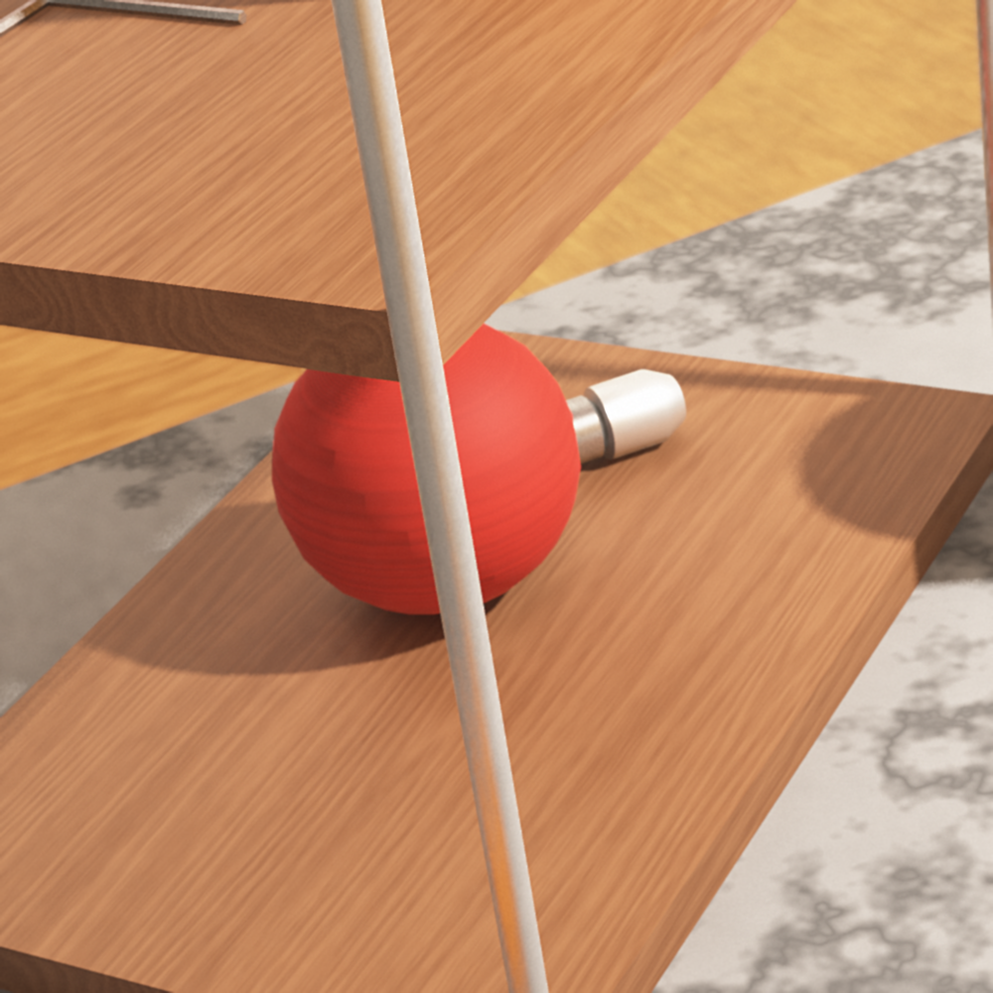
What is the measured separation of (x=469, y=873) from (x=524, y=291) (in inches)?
89.76

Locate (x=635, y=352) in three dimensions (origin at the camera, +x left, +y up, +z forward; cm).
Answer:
(-4.2, 4.4, 87.8)

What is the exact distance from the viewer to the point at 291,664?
2.491 feet

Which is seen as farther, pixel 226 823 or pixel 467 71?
pixel 226 823

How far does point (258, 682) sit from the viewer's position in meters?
0.754

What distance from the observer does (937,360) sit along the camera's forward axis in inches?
34.53

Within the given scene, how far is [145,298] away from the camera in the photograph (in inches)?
21.27

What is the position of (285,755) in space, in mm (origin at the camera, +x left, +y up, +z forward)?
(53, -65, 725)

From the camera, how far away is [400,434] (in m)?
0.724

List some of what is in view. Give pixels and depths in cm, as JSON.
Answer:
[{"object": "plug", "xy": [627, 414], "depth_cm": 81.3}]

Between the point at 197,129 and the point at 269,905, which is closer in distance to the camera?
the point at 197,129

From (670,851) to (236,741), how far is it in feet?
0.411

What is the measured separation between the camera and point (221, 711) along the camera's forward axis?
0.745 meters

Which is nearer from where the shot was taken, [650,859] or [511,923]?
[511,923]

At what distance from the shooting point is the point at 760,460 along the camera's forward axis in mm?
814

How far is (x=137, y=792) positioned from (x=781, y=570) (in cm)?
18.1

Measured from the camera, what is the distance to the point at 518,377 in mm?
740

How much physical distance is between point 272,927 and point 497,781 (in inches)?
5.00
